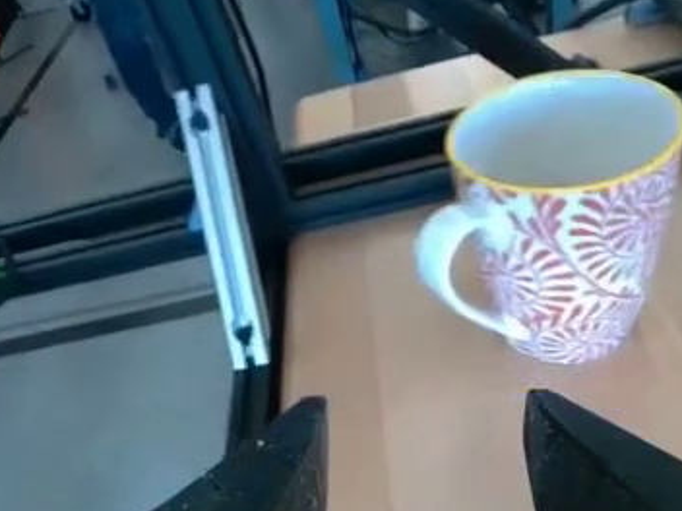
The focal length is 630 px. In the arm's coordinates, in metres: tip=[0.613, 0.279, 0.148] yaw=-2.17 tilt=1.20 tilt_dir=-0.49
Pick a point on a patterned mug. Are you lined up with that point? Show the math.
Patterned mug: at (566, 219)
Where the gripper would land if it went straight down: below the picture
Gap right in the picture ~ 0.049 m
Gap up in the picture ~ 0.120 m
Picture right, in the arm's axes = (cos(yaw), sin(yaw)) = (cos(-2.17), sin(-2.17)) = (-0.564, -0.826)
Picture up, in the arm's axes = (-sin(yaw), cos(yaw)) = (0.826, -0.564)
Move = gap right * picture right + gap up * picture up = 0.049 * (-0.564, -0.826) + 0.120 * (0.826, -0.564) = (0.071, -0.108) m
New position = tip + move = (0.613, 0.279) + (0.071, -0.108) = (0.684, 0.171) m
Length of the move = sqrt(0.071**2 + (-0.108)**2) = 0.129 m
Lined up (within 0.02 m)? 0.129 >= 0.02, so no
